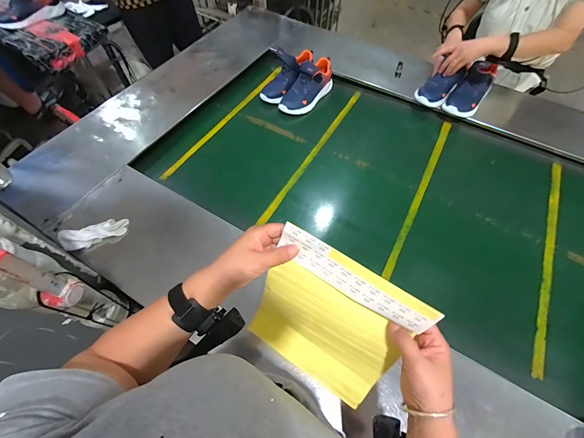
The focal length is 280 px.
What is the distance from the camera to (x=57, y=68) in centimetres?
115.4

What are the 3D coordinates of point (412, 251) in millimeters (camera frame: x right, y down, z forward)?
(344, 94, 795)

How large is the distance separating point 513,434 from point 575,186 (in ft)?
2.619

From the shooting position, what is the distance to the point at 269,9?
4.604ft

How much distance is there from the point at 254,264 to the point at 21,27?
5.355ft

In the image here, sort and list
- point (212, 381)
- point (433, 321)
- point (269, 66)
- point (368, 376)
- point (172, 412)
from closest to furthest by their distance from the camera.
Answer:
1. point (172, 412)
2. point (212, 381)
3. point (433, 321)
4. point (368, 376)
5. point (269, 66)

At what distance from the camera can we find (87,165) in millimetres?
864

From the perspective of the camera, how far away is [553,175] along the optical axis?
89.4 cm

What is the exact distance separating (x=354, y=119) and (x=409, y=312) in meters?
1.031

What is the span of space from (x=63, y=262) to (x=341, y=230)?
0.625 m

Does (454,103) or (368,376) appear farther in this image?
(454,103)

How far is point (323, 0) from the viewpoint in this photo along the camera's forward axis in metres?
1.880

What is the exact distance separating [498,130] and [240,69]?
1002 mm

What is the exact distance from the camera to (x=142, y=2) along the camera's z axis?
1.262 meters

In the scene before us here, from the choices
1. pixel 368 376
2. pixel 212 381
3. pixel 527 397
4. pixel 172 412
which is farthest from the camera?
pixel 527 397

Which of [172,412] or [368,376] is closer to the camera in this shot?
[172,412]

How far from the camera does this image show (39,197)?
0.781 m

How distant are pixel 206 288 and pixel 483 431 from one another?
0.597 meters

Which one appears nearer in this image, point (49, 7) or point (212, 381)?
point (212, 381)

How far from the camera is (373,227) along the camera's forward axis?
770mm

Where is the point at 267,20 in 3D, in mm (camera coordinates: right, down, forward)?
(-120, -991, 1384)

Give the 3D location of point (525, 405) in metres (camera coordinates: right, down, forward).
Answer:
(0.451, 0.362, 0.538)

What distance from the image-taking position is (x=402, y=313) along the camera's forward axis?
1.092ft
